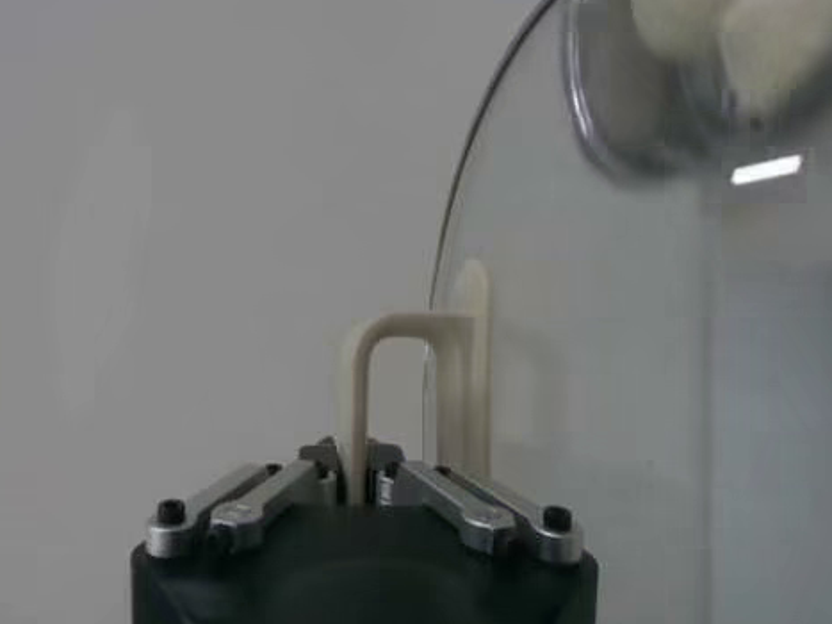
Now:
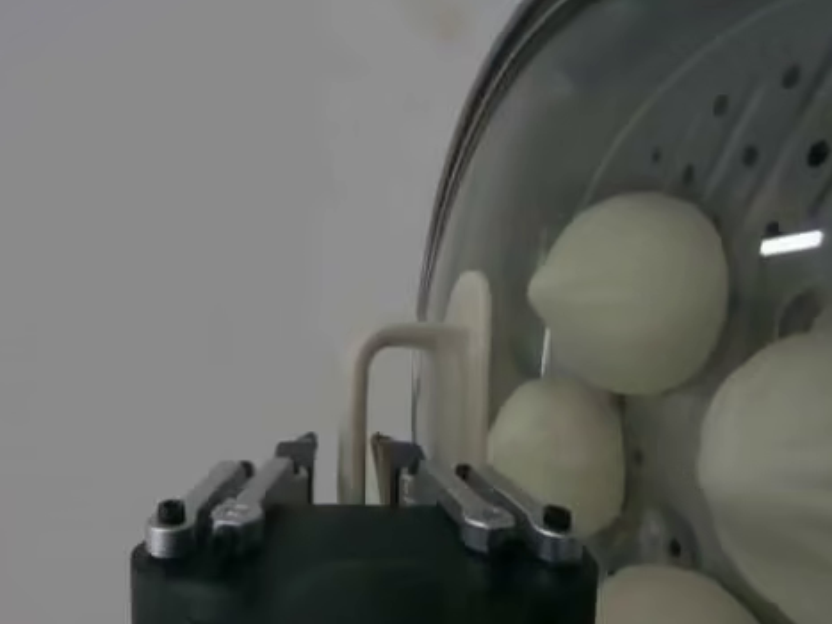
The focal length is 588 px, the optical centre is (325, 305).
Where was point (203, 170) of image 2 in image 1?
out of view
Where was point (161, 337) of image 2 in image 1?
[309, 72]
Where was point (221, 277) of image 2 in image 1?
[362, 19]
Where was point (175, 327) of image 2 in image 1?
[321, 62]
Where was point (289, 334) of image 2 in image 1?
[422, 69]
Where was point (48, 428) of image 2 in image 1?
[213, 148]
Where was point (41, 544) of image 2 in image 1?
[207, 245]
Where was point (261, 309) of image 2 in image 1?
[397, 47]
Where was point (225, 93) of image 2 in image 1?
out of view
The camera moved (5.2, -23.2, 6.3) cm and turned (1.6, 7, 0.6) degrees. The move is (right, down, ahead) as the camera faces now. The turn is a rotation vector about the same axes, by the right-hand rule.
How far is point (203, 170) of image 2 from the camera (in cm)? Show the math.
Same point in image 1: out of view, so can't triangulate
Estimated depth: about 50.7 cm
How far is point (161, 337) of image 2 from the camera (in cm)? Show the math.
Same point in image 1: (309, 72)
Lens distortion: small
Corrected for the turn = (309, 72) rotated by (-1.6, -7, -0.6) degrees = (235, 89)
Disparity in y = 89 - 337 = -248 px
Pixels from centre = 89 - 305 = -216 px
Depth = (focal length * move down - pixels from centre * move ahead) / disparity = (588 * (-23.2) - (-216) * 6.3) / (-248) = (-13641.6 - (-1360.8)) / (-248) = -12280.8 / (-248) = 49.5 cm
